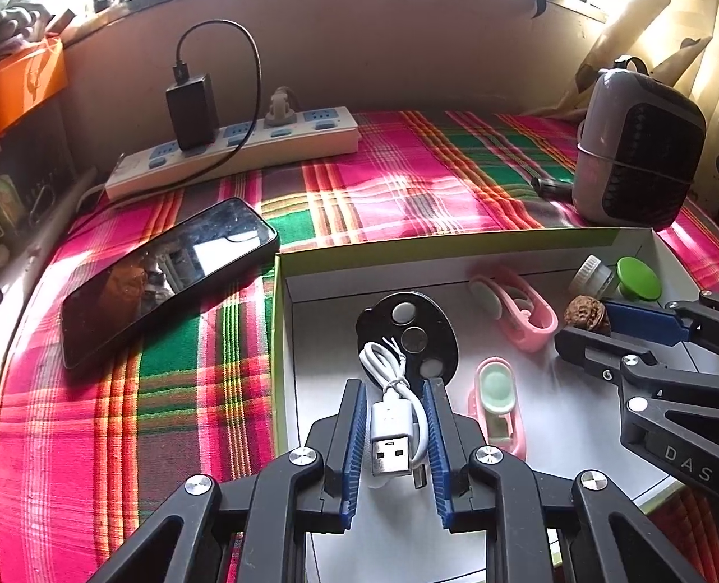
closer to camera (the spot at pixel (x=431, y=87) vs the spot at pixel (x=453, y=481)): the spot at pixel (x=453, y=481)
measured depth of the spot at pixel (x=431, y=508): 111 mm
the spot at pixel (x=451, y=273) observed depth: 178 mm
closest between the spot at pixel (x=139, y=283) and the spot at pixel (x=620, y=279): the spot at pixel (x=620, y=279)
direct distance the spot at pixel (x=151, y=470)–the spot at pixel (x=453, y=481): 134 mm
